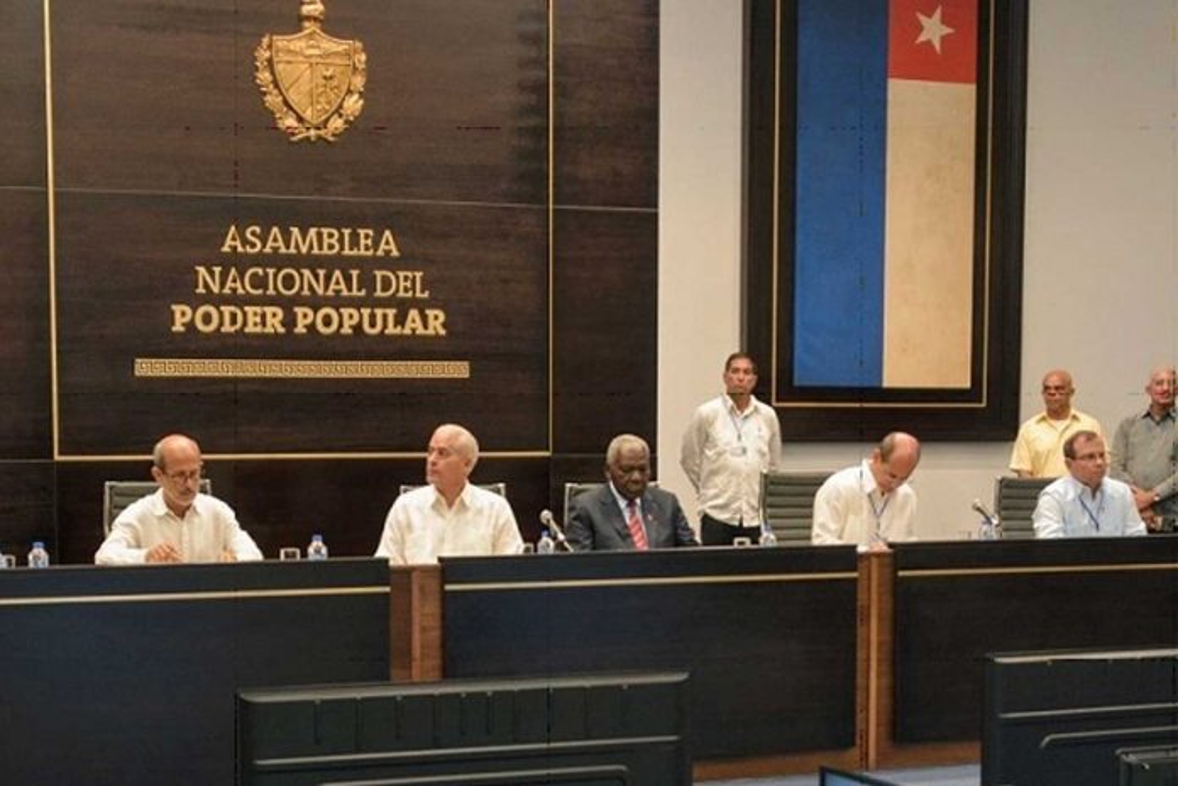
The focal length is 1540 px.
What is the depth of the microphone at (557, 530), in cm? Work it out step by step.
Edge pixels: (543, 509), (568, 551)
Real size across the view ≈ 16.1 cm
Size in the image = √((568 - 543)² + (551 - 509)²) = 49 px
Depth = focal length · real size / size in the image = 1540 · 16.1 / 49 = 506.0 cm
